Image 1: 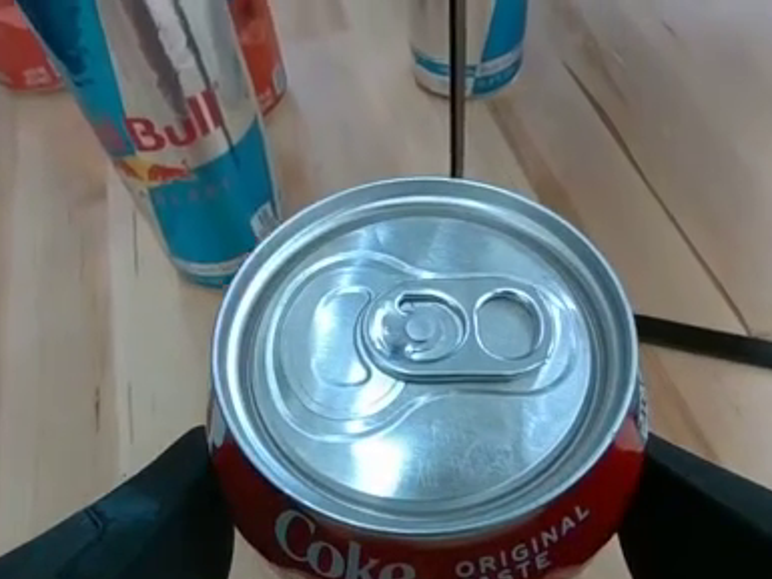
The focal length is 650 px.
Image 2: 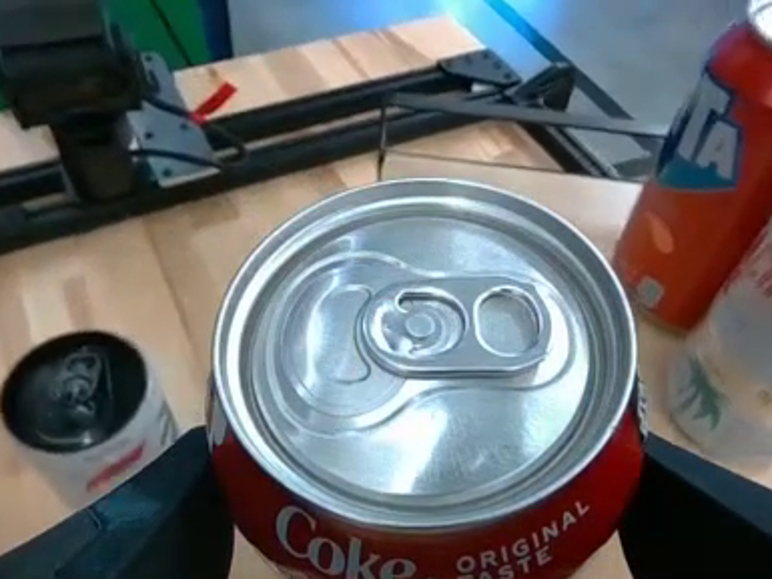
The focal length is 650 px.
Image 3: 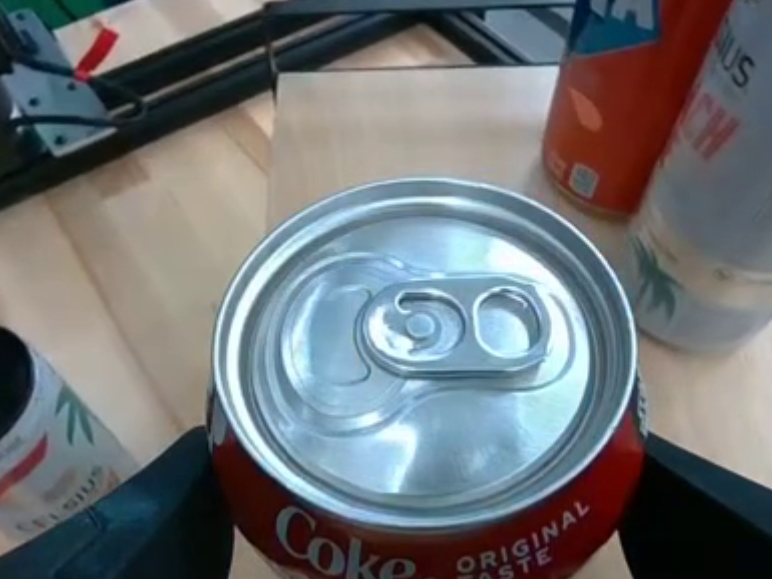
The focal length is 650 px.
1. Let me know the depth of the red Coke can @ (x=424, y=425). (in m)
0.081 m.
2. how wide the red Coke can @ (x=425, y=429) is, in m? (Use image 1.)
0.060 m.
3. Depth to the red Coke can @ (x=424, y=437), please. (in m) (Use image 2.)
0.080 m.
